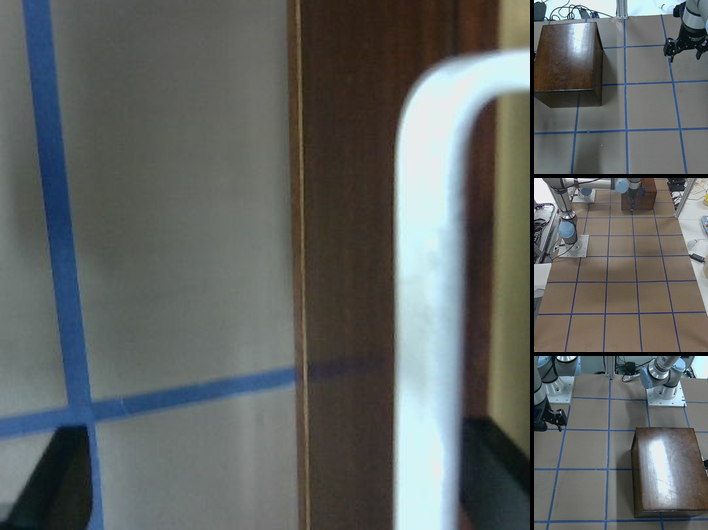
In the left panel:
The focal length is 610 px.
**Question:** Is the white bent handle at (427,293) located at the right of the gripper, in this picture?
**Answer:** Yes

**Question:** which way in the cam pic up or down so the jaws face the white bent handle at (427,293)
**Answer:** up

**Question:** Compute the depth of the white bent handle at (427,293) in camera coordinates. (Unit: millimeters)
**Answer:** 122

